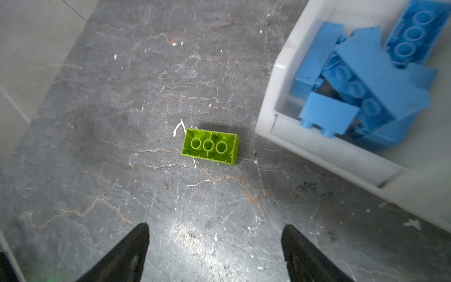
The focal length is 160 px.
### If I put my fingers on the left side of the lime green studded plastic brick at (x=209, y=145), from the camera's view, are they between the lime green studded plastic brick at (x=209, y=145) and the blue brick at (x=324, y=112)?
no

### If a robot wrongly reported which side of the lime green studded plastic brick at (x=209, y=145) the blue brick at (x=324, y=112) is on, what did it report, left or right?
left

